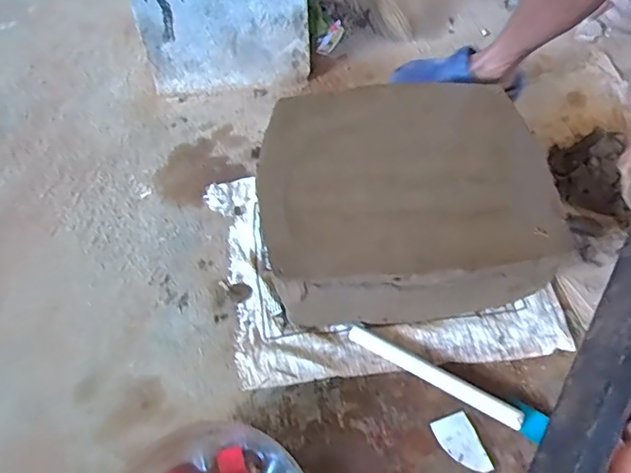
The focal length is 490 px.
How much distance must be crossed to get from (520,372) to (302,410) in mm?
329

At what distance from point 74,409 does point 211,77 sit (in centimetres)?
74.4

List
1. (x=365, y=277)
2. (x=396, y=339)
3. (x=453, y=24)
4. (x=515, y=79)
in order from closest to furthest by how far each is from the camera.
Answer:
1. (x=365, y=277)
2. (x=396, y=339)
3. (x=515, y=79)
4. (x=453, y=24)

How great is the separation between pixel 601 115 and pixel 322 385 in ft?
2.77

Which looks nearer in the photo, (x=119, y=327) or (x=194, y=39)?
(x=119, y=327)

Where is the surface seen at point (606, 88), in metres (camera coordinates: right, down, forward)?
(0.658, -0.334, 1.099)

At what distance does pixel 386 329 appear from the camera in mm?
767

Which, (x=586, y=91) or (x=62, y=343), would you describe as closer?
(x=62, y=343)

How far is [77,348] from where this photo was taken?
2.476 ft

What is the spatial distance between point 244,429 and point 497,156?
0.54 metres

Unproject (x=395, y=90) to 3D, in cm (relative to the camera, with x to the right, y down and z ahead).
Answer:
(13.4, -24.5, 81.4)

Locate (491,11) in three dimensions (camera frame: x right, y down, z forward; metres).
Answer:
(0.470, -0.600, 1.294)

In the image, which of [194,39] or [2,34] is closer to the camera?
[194,39]

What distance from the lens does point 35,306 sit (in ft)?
2.58

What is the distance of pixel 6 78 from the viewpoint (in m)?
1.15

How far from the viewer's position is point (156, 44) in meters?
1.02

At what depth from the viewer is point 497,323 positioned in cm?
77.3

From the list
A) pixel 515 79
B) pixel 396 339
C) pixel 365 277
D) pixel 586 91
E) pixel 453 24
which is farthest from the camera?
pixel 453 24

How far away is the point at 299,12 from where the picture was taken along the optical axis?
102.0cm

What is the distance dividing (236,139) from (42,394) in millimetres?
595

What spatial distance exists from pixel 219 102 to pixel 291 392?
69.5 centimetres

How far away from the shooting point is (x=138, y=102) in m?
1.12

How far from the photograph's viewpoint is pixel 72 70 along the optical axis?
46.15 inches
